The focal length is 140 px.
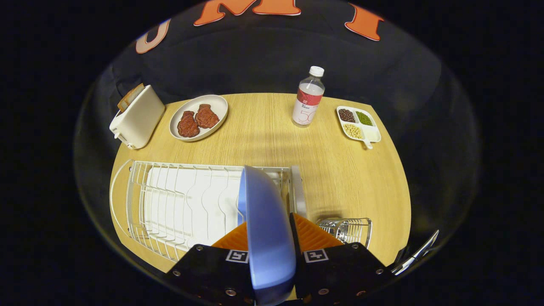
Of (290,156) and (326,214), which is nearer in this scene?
(326,214)

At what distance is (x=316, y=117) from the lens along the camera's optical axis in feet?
1.25

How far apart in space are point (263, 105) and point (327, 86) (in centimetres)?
27.8

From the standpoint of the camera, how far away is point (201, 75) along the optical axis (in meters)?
0.38

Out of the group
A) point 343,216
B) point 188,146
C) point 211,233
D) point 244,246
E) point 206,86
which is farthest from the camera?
point 206,86

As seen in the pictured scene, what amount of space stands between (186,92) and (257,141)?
1.539ft

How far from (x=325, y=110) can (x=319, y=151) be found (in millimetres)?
177

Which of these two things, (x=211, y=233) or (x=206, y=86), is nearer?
(x=211, y=233)

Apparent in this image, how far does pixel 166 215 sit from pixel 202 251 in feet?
0.90

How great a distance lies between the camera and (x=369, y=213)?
258 millimetres

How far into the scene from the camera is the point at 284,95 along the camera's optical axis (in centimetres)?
41.9

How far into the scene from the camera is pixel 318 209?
26.6 cm

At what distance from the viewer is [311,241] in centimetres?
8.4

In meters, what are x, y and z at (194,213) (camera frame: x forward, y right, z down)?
(0.234, -0.171, 0.132)

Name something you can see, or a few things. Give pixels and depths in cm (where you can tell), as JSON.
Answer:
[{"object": "white toaster", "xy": [136, 117]}, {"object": "wooden table", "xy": [264, 136], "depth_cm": 34.0}, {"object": "white wire dish rack", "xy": [178, 204]}, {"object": "shiny metal utensil handle", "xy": [418, 253]}, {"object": "oval dish", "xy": [193, 106], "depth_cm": 36.5}, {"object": "small wire basket", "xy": [346, 229]}]

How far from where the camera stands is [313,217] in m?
0.26

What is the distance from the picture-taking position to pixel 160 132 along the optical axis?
33.4cm

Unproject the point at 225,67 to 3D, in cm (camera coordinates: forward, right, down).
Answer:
(36.6, -17.9, -36.8)
